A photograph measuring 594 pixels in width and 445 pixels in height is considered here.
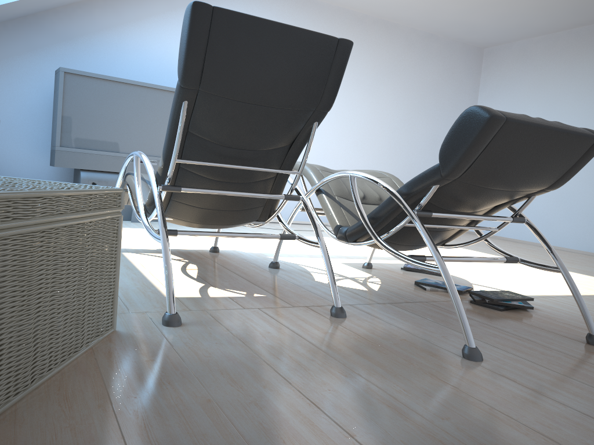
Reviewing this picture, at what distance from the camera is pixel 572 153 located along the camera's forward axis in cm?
223

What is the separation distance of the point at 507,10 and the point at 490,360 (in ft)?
19.0

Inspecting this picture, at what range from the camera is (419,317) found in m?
2.46

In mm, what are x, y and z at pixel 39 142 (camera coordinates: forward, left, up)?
(5377, 2689, 834)

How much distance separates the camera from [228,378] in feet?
4.96

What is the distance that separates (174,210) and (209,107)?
24.9 inches

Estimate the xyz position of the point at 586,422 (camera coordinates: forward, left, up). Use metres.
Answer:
(1.45, -0.81, -0.56)

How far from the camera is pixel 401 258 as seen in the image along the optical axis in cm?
227

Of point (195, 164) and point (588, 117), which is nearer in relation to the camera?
point (195, 164)

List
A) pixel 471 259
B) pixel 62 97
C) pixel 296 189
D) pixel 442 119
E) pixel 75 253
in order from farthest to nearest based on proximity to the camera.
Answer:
pixel 442 119
pixel 62 97
pixel 296 189
pixel 471 259
pixel 75 253

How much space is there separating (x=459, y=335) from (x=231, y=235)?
3.74 ft

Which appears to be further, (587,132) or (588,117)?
(588,117)

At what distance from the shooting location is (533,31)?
7.10m

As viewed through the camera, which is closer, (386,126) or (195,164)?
(195,164)

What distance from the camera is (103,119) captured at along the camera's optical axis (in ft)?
17.0

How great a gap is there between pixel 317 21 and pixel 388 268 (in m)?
4.14

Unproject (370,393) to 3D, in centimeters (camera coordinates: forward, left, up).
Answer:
(150, -22, -50)

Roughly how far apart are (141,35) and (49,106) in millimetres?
1266

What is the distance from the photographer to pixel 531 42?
7383 millimetres

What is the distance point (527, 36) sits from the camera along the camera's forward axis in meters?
7.32

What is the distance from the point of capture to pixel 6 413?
1184mm

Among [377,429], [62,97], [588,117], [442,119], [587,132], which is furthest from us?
[442,119]

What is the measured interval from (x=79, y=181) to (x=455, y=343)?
4.26 meters
